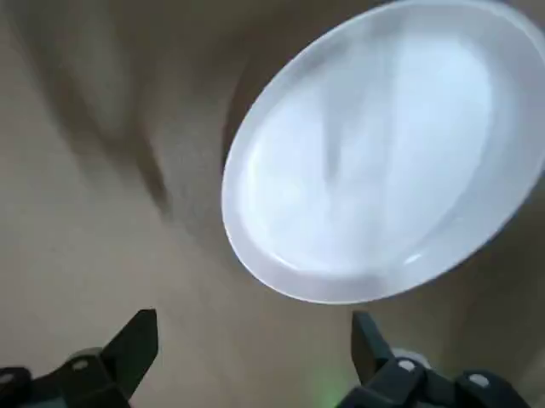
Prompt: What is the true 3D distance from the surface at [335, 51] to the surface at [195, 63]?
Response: 2.5 inches

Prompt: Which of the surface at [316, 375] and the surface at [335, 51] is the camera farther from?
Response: the surface at [316, 375]

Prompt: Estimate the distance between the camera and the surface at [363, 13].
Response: 5.8 inches

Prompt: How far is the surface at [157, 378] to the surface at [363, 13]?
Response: 12.2 inches

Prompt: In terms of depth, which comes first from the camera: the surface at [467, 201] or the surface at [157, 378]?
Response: the surface at [467, 201]

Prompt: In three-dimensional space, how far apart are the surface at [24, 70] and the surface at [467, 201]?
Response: 10.3 inches

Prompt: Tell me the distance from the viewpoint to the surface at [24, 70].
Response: 5.4 inches

